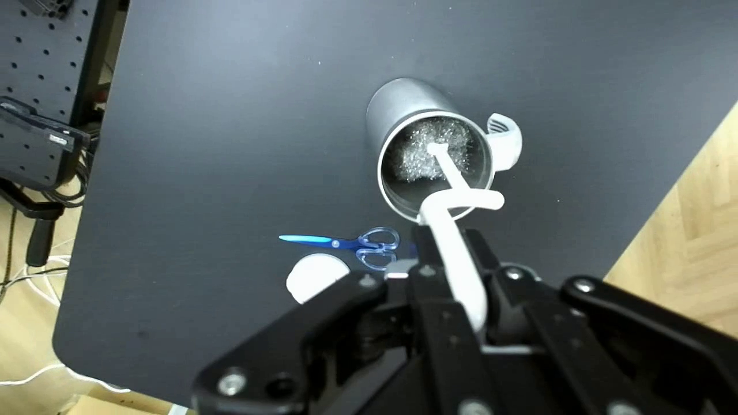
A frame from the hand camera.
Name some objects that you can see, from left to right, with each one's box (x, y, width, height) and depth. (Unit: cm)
black metal pegboard: [0, 0, 116, 125]; 48.6 cm
black clamp: [0, 96, 92, 171]; 52.3 cm
blue scissors: [278, 227, 122, 44]; 57.7 cm
white round object: [286, 253, 64, 51]; 57.8 cm

